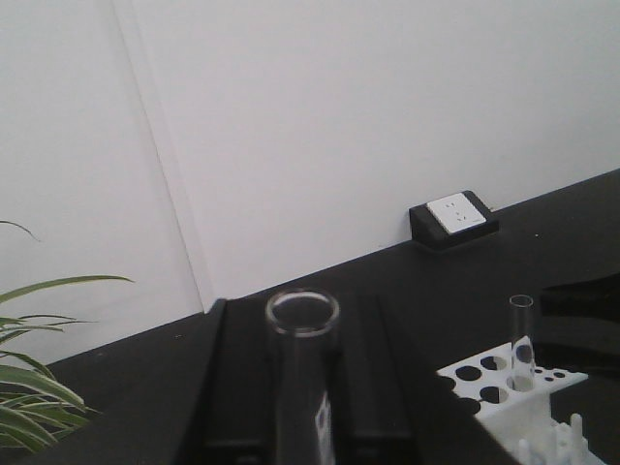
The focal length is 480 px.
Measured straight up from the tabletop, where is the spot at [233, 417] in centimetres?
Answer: 35.2 centimetres
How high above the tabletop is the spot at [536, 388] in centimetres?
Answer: 9.8 centimetres
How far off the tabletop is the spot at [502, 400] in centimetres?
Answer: 8.9 centimetres
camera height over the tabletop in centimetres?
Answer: 40.6 centimetres
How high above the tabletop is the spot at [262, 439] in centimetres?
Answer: 35.1 centimetres
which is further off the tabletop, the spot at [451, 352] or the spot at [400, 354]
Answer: the spot at [400, 354]
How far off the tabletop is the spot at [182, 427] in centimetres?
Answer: 35.9 centimetres
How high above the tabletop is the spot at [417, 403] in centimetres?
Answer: 34.9 centimetres
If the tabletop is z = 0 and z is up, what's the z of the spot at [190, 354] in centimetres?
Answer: 35.5 centimetres
